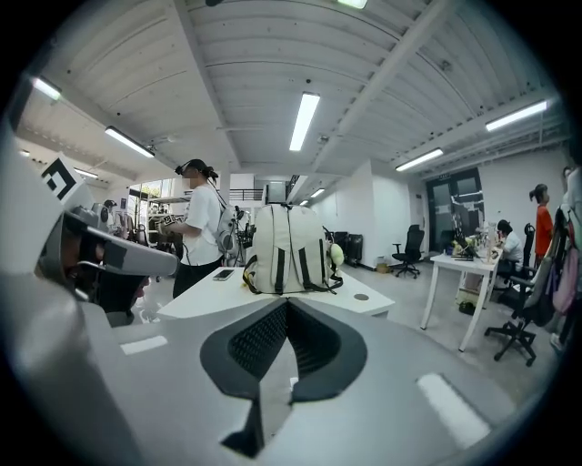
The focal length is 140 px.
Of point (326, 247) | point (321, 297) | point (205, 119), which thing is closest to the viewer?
point (321, 297)

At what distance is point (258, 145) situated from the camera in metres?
2.672

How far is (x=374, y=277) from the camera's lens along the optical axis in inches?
101.67

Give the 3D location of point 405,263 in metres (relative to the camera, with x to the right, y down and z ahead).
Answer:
(2.704, 0.773, 2.582)

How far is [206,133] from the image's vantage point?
2.001 metres

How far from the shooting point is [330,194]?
16.088 feet

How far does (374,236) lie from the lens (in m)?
3.002

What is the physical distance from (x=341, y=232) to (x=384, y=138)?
2.716 m

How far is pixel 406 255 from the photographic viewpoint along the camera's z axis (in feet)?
8.174

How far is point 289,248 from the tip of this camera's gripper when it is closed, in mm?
427

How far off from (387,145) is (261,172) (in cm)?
318.3

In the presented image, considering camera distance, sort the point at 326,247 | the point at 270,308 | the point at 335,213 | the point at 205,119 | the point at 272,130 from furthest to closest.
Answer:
the point at 335,213 > the point at 272,130 > the point at 205,119 > the point at 326,247 > the point at 270,308

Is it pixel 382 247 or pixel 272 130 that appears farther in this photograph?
pixel 382 247

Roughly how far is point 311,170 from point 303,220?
3.527 meters

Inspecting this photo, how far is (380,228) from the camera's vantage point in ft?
9.808

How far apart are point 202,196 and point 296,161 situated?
319.9cm

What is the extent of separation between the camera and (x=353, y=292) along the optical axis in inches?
19.85

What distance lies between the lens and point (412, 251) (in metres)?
2.415

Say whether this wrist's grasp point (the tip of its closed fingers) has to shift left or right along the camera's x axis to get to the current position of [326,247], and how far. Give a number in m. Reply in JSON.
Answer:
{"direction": "right", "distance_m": 0.167}

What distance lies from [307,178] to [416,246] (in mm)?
3520

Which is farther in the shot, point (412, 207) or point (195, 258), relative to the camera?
point (412, 207)

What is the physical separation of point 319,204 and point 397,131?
3685mm

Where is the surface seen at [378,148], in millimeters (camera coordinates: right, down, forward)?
(2079, -1898, 2562)

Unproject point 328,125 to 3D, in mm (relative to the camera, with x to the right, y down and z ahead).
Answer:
(706, -1888, 2043)

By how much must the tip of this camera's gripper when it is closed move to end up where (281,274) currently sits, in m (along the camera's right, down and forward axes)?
(-0.023, 0.113, 0.392)

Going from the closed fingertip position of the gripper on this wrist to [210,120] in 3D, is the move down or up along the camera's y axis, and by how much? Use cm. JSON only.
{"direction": "up", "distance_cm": 186.1}
